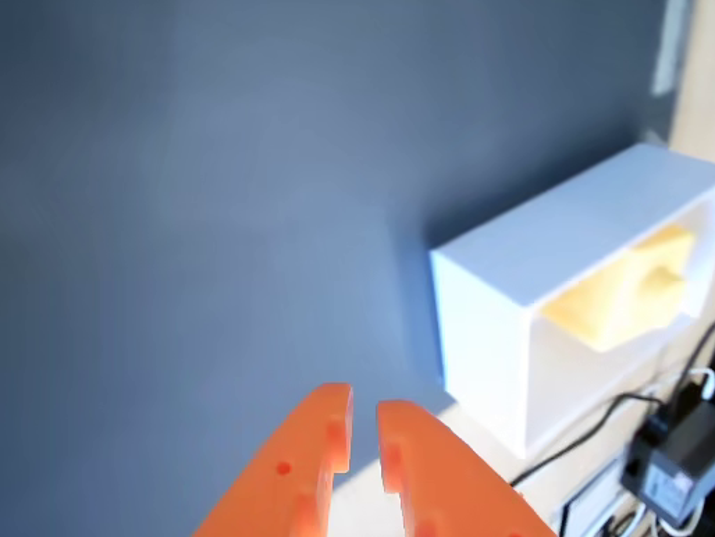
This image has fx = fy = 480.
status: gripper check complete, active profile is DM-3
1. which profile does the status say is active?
the active profile is DM-3.
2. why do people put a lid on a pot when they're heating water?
it keeps the heat in so the water boils faster.
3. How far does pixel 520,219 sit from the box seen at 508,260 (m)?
0.037m
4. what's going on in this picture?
an orange gripper is over a dark blue-grey surface, with an open white box holding something yellow on the right and some cables and a dark device beside it.
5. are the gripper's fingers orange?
yes, they are
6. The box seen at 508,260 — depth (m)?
0.228m
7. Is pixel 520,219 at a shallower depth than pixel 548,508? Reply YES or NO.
YES
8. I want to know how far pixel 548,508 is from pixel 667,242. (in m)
0.340m
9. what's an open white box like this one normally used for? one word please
storage
